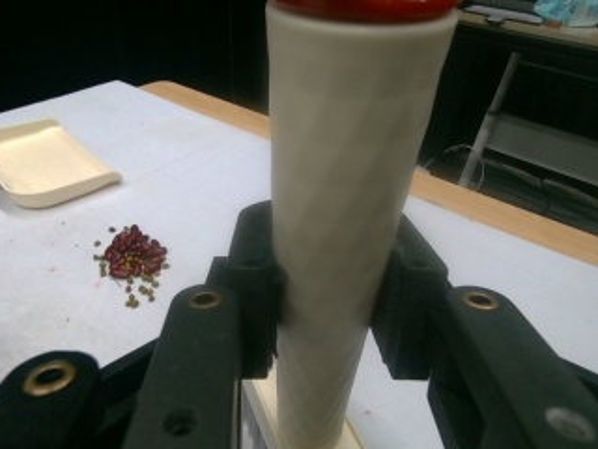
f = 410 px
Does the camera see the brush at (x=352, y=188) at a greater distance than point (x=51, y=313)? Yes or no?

no

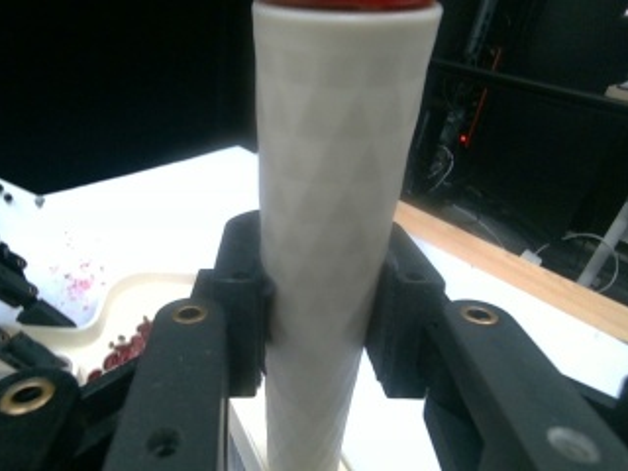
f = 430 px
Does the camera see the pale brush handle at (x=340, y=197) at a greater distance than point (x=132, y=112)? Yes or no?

no

